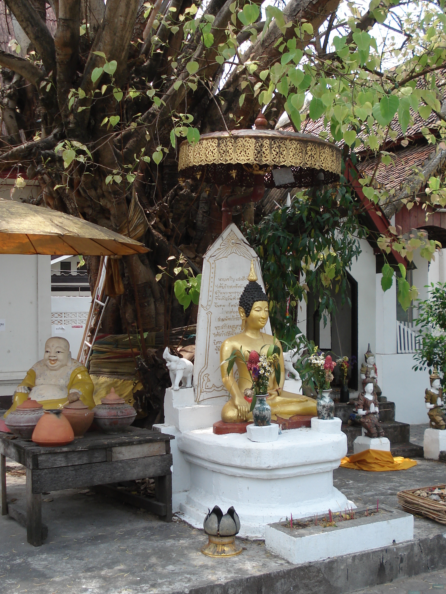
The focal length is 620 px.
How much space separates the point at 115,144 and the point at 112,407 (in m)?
2.91

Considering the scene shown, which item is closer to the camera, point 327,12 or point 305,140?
point 305,140

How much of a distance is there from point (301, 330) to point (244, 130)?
5418 millimetres

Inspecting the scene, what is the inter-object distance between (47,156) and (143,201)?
4.46 feet

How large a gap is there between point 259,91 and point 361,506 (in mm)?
4041

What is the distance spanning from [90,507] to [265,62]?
4.52m

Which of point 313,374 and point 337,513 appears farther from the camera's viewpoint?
point 313,374

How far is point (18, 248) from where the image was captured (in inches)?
224

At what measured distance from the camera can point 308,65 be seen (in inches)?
160

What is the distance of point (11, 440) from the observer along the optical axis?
4.56m

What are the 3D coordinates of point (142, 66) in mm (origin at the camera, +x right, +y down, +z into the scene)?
(-848, -2449, 6558)

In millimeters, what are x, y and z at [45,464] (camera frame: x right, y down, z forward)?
(-1188, 1127, 4191)

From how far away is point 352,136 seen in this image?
12.9 ft

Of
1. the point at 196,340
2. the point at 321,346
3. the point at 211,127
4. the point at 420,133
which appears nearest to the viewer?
the point at 196,340

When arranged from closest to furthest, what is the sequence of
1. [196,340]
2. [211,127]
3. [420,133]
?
[196,340]
[211,127]
[420,133]

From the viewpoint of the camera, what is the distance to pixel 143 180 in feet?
23.4

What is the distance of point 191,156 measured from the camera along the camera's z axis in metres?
5.25

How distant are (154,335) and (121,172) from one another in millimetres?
1915

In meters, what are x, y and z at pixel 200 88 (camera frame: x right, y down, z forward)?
(-0.25, -2.35, 6.96)

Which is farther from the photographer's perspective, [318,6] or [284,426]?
[318,6]

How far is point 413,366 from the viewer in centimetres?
851

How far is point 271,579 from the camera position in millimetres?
3775

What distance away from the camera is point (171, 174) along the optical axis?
727 cm
